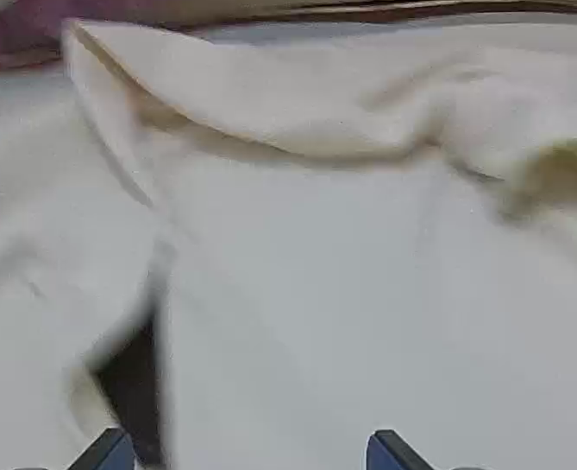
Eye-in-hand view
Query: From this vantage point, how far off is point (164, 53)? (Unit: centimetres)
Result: 36 centimetres
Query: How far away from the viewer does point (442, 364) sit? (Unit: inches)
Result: 11 inches
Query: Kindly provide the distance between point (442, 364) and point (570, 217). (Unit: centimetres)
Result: 13 centimetres
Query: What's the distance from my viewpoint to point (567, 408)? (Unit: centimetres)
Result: 27 centimetres
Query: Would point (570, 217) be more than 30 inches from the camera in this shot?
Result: Nope
